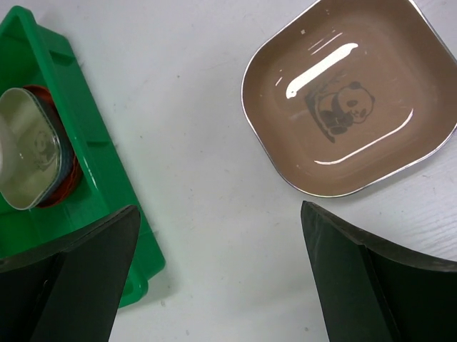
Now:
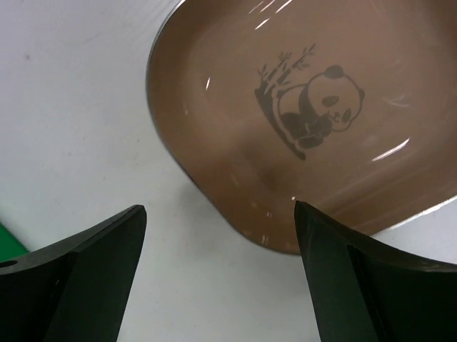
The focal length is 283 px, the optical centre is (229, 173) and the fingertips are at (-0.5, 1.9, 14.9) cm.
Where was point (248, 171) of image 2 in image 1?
[297, 146]
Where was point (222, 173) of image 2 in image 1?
[279, 144]
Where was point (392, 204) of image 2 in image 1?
[391, 162]
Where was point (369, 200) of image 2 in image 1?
[376, 162]
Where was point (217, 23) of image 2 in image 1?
[285, 56]
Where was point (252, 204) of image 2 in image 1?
[297, 166]
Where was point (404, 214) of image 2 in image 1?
[397, 167]
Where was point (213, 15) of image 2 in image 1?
[283, 51]
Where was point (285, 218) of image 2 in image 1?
[318, 178]
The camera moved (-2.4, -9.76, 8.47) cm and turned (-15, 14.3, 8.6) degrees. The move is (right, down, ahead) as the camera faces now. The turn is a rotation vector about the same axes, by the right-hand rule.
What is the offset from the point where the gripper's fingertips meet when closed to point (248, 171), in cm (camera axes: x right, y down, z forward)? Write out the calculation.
Same point in image 1: (297, 146)
Lens distortion: small
With the camera's turn undone = (297, 146) rotated by (15, -14.3, -8.6) degrees = (216, 64)
Disparity in y = 64 - 171 = -107 px
Pixels from centre = 64 - 173 = -109 px
Depth = (focal length · move down - pixels from centre · move ahead) / disparity = (283 · (-9.76) - (-109) · 8.47) / (-107) = (-2762.08 - (-923.23)) / (-107) = -1838.85 / (-107) = 17.2 cm
Right of the camera = (x - centre x) · depth / focal length = (248 - 229) · 17.2 / 283 = 1.2 cm
Down from the camera = (y - centre y) · depth / focal length = (171 - 173) · 17.2 / 283 = -0.1 cm
Offset = (right, down, depth) - fingertips = (1.2, -0.1, 17.2) - (-0.5, 1.9, 14.9) = (1.7, -2.0, 2.3) cm
Between the fingers? no
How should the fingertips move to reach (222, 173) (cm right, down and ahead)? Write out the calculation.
Same point in image 1: (279, 144)
Lens distortion: small
With the camera's turn undone = (279, 144) rotated by (15, -14.3, -8.6) degrees = (198, 64)
Disparity in y = 64 - 173 = -109 px
Pixels from centre = 64 - 173 = -109 px
Depth = (focal length · move down - pixels from centre · move ahead) / disparity = (283 · (-9.76) - (-109) · 8.47) / (-109) = (-2762.08 - (-923.23)) / (-109) = -1838.85 / (-109) = 16.9 cm
Right of the camera = (x - centre x) · depth / focal length = (222 - 229) · 16.9 / 283 = -0.4 cm
Down from the camera = (y - centre y) · depth / focal length = (173 - 173) · 16.9 / 283 = 0.0 cm
Offset = (right, down, depth) - fingertips = (-0.4, 0.0, 16.9) - (-0.5, 1.9, 14.9) = (0.1, -1.9, 2.0) cm
Between the fingers? no
